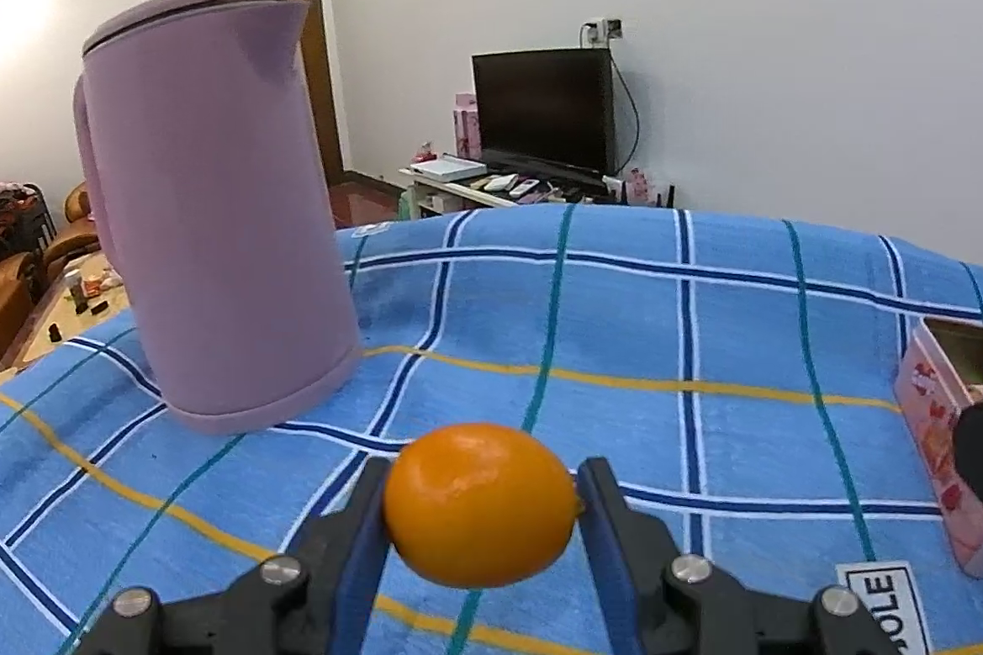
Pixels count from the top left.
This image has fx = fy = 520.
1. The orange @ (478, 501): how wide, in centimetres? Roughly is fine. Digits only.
4
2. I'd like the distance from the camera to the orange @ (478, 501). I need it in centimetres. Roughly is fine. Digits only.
9
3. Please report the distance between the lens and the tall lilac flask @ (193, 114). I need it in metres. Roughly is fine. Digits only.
0.19
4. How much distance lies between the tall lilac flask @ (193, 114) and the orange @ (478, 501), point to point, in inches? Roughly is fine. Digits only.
8
